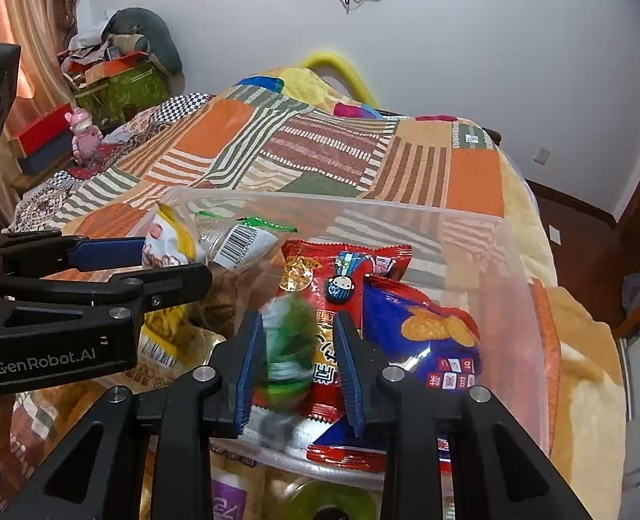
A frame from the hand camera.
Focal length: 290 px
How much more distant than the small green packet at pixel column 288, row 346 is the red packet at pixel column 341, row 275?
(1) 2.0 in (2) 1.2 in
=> (1)
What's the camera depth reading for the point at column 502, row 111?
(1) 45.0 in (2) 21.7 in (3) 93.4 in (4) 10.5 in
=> (1)
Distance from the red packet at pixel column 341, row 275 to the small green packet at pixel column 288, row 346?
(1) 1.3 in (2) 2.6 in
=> (2)
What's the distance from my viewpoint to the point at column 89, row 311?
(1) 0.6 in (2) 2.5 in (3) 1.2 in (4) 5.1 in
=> (2)
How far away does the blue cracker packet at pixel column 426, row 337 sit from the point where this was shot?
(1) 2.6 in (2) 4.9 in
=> (2)
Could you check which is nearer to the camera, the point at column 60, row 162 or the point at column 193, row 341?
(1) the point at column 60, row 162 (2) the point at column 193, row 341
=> (2)
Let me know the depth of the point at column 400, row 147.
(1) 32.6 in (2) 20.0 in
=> (2)
